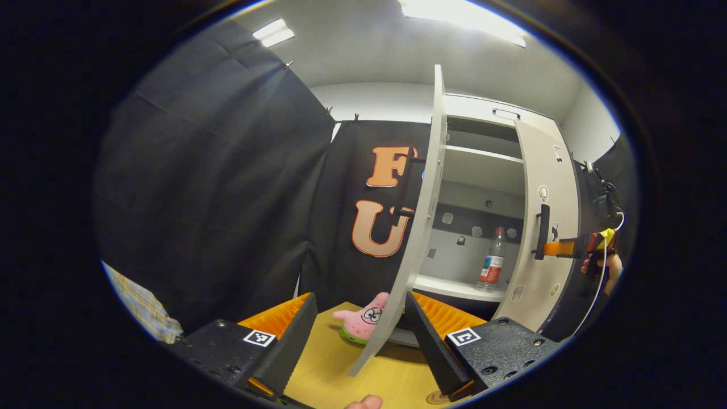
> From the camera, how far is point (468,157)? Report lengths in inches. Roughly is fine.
That's 20 inches.
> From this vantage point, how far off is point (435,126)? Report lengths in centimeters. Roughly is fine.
Depth: 24 centimeters.
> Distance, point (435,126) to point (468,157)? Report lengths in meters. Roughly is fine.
0.35 meters
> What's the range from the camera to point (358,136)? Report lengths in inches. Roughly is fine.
About 43 inches from the camera.
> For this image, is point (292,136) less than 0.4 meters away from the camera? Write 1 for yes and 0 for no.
0
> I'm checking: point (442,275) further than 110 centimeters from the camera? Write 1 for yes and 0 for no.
0
